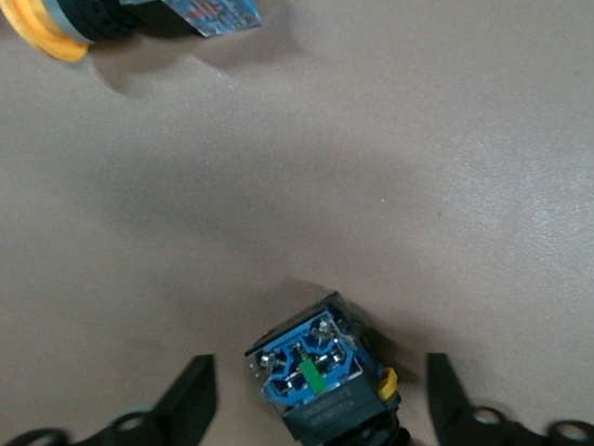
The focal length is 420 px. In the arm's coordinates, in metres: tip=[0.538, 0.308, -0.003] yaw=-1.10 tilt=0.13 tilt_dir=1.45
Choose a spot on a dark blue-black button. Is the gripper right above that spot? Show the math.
Dark blue-black button: pixel (319, 381)
Spot straight below the gripper: (321, 367)
Gap right in the image ≈ 0.004 m
Gap up in the image ≈ 0.006 m, ignoring height (the point only appears below the landing spot because of the viewpoint)
Image right, in the arm's axes = (cos(yaw), sin(yaw)) = (cos(-1.10), sin(-1.10)) = (0.454, -0.891)
Image up, in the arm's axes = (-sin(yaw), cos(yaw)) = (0.891, 0.454)
Move = gap right × image right + gap up × image up = 0.004 × (0.454, -0.891) + 0.006 × (0.891, 0.454) = (0.007, -0.001) m
New position = tip + move = (0.538, 0.308) + (0.007, -0.001) = (0.545, 0.307) m
Length of the move = √(0.007² + (-0.001)²) = 0.007 m
Lined up (within 0.02 m)? 0.007 < 0.02, so yes
